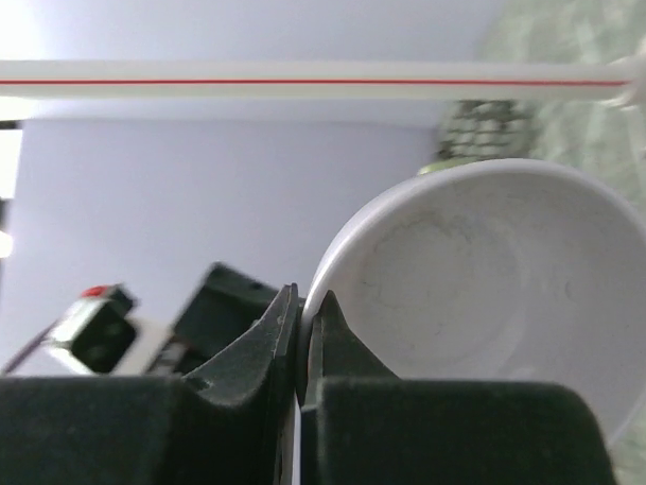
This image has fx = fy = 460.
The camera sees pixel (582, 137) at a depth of 17.5 inches.
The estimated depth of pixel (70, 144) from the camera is 37.2 inches.
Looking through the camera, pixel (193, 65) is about 11.8 inches away.
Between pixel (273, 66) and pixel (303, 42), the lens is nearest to pixel (273, 66).
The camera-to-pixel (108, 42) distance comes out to 29.4 inches.
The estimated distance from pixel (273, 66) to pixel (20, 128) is 35.0 inches.
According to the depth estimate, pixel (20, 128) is 37.5 inches from the camera.
